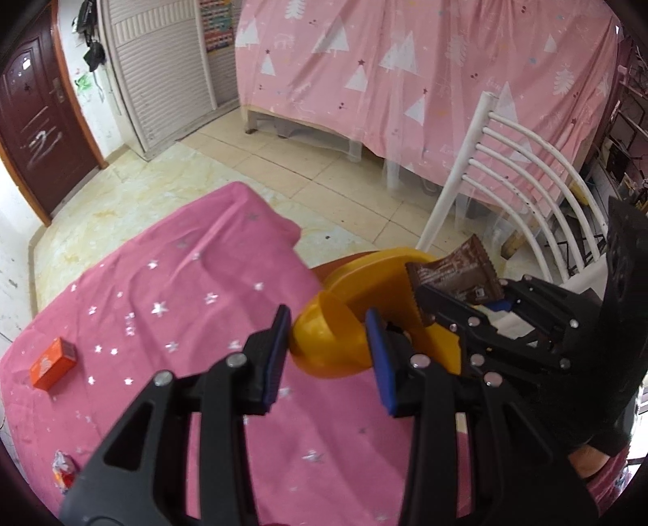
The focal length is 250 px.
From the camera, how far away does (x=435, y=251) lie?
115.5 centimetres

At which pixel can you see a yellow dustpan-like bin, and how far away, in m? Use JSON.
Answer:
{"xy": [377, 283], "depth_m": 0.397}

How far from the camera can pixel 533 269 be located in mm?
1089

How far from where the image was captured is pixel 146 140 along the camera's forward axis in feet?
4.705

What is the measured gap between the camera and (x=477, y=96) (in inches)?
32.37

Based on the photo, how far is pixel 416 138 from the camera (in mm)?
1039

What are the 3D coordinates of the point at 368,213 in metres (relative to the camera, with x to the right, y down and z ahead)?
(0.213, -0.224, 1.282)

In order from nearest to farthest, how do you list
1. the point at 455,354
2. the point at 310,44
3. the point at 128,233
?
the point at 455,354
the point at 310,44
the point at 128,233

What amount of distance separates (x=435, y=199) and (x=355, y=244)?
603 millimetres

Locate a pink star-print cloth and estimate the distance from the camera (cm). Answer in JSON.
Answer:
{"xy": [170, 308], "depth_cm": 18.1}

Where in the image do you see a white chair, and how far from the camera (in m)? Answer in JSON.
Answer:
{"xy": [519, 182], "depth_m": 0.865}

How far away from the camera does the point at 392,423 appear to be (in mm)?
141

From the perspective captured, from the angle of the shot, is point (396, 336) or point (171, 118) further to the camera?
point (171, 118)

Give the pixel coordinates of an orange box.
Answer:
[53,364]

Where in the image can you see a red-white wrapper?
(65, 474)

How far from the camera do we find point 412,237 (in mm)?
1207

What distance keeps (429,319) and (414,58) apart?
118.6cm

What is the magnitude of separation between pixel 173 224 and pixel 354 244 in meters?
0.985

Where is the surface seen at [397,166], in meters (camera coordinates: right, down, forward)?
(0.361, -0.464, 1.205)

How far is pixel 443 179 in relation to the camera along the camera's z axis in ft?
3.602

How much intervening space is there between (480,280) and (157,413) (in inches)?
7.02

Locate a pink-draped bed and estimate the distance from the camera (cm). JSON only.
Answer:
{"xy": [405, 73], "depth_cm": 88.0}

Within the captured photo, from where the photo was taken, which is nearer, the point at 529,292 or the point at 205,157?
the point at 529,292
